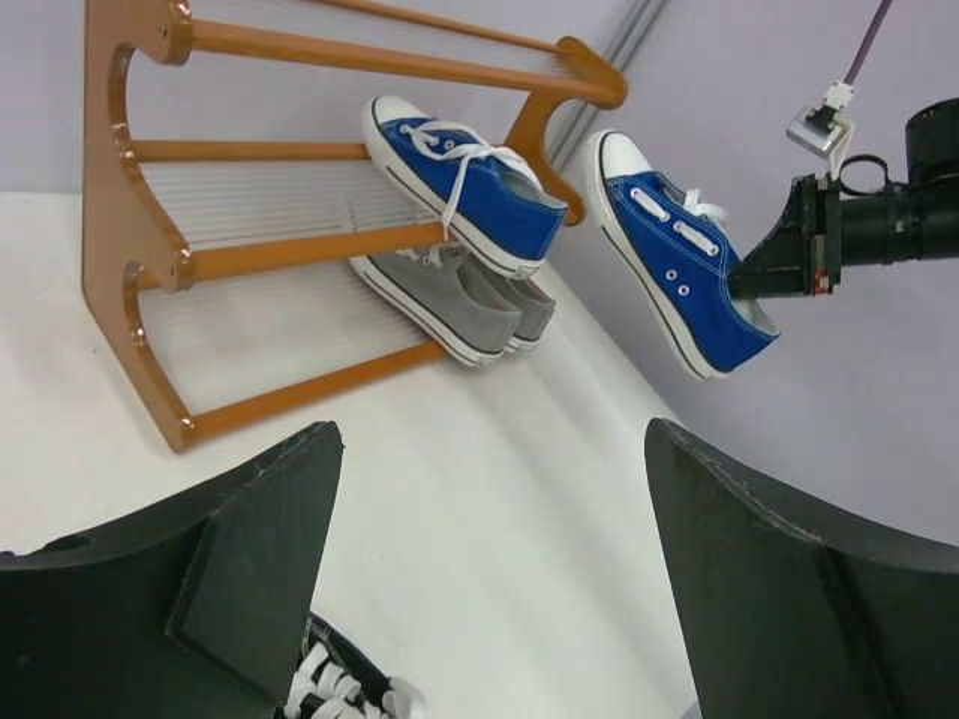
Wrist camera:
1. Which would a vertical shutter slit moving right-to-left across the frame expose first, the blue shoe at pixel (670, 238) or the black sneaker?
the blue shoe
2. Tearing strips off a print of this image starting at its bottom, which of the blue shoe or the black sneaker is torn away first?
the black sneaker
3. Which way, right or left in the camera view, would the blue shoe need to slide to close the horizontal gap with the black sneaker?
left
